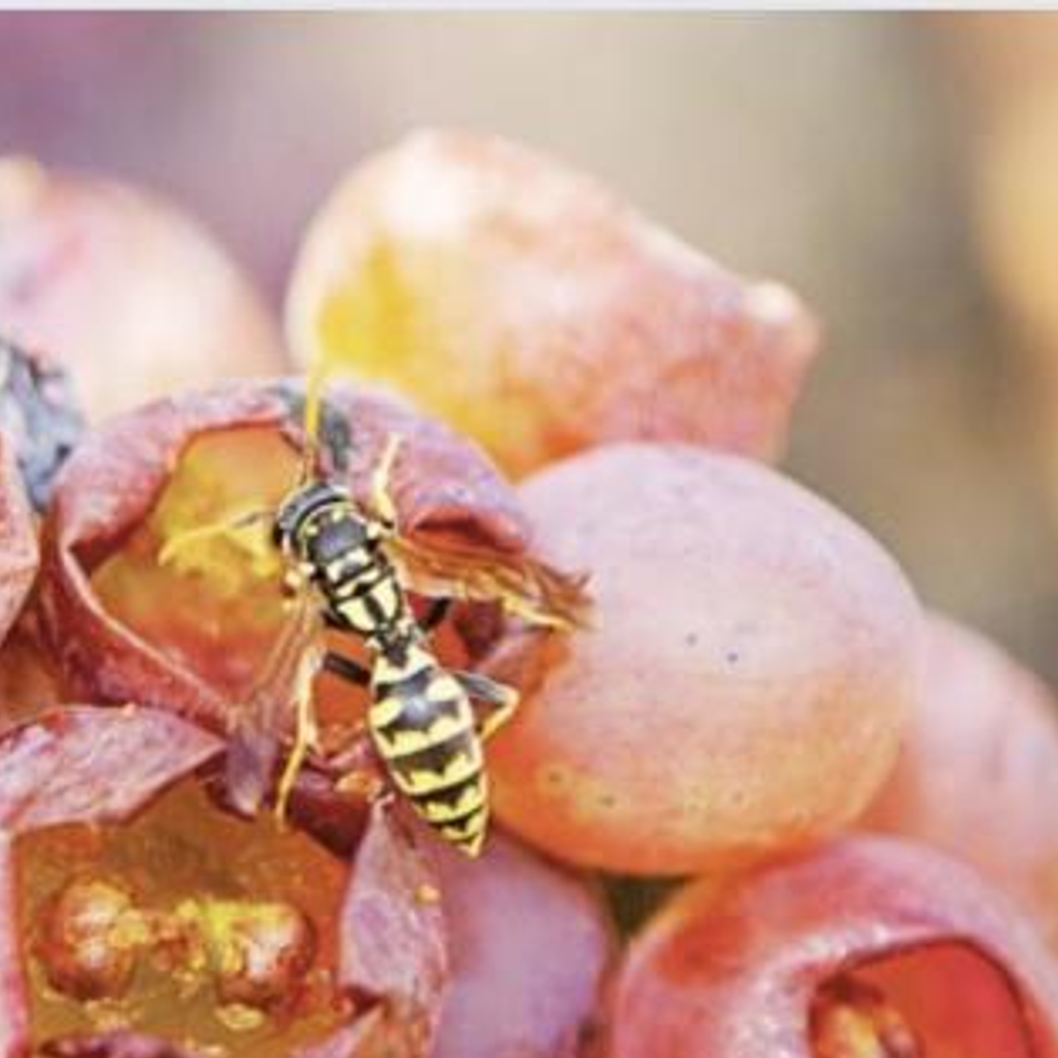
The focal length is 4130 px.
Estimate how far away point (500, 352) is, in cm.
16.3
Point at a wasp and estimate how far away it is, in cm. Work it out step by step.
Position in the image: (389, 628)
Opposite edges: (291, 389), (463, 850)
Apparent span = √((463 - 291)² + (850 - 389)²) = 492 px
Real span ≈ 1.7 cm
Distance = focal length × real span / apparent span = 4130 × 1.7 / 492 = 14.3 cm
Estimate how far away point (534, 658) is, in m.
0.145
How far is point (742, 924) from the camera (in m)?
0.150
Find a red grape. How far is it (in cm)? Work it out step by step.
Position in the image: (537, 308)
Opposite edges: (308, 234), (793, 389)
Apparent span = √((793 - 308)² + (389 - 234)²) = 509 px
Real span ≈ 2.0 cm
Distance = focal length × real span / apparent span = 4130 × 2.0 / 509 = 16.2 cm
